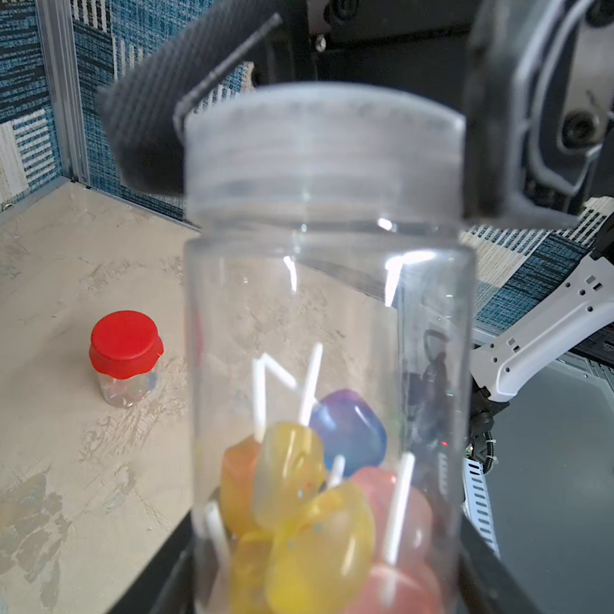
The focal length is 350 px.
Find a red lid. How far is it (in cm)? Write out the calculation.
Location: (127, 347)
Opposite edges: (114, 313), (133, 375)
Apparent span = √((133 − 114)² + (375 − 313)²) = 65 px
Actual span ≈ 7.0 cm
Depth = focal length × actual span ÷ apparent span = 350 × 7.0 ÷ 65 = 37.7 cm
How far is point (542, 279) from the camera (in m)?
0.712
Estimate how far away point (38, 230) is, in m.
0.567
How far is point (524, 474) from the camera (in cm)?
56.7
